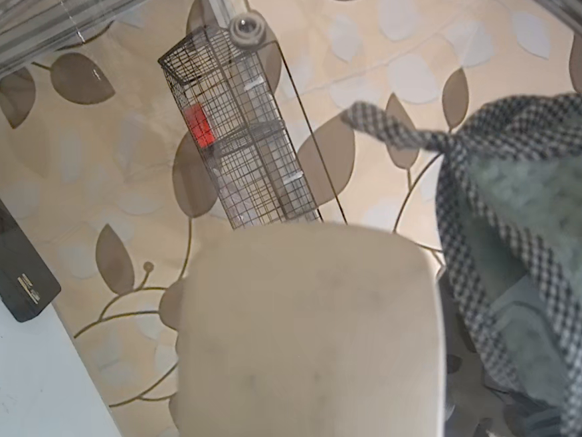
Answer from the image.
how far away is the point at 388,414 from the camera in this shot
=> Estimated at 6.5 cm.
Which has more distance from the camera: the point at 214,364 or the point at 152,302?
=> The point at 152,302, it's more distant.
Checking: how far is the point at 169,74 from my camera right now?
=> Estimated at 63.2 cm.
